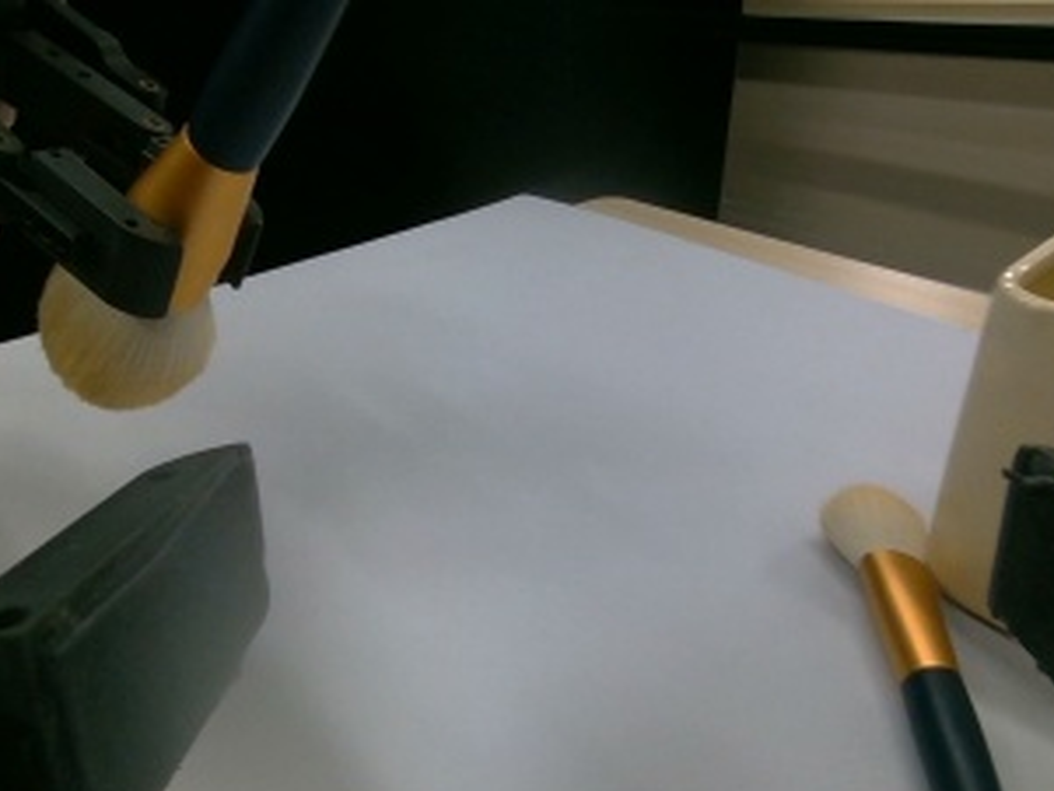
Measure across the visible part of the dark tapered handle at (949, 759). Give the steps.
Actual size ≈ 1.5 cm
Endpoints: (924, 768), (984, 748)
Apparent size = √((984 - 924)² + (768 - 748)²) = 63 px
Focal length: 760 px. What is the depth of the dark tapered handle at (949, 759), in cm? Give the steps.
Depth = focal length × actual size / apparent size = 760 × 1.5 / 63 = 18.1 cm
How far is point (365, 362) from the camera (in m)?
0.416
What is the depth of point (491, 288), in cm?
49.5
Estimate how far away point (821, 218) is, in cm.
164.0
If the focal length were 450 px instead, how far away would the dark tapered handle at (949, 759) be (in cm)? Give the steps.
Depth = focal length × actual size / apparent size = 450 × 1.5 / 63 = 10.7 cm
